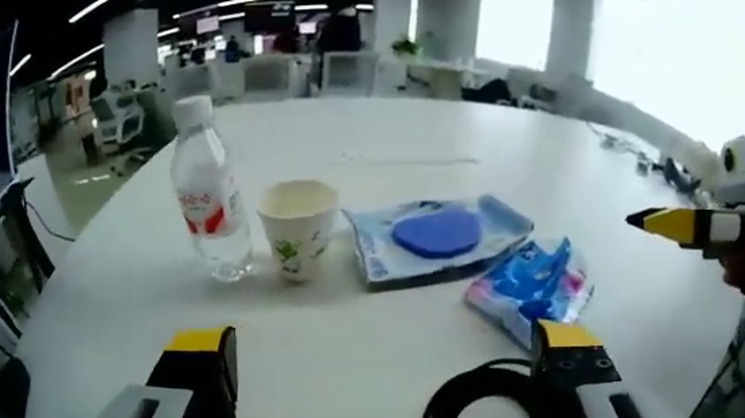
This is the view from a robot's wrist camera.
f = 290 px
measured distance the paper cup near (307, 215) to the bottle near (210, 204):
8.2 centimeters
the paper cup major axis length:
9.5 centimeters
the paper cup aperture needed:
5.6 centimeters
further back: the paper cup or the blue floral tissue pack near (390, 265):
the blue floral tissue pack
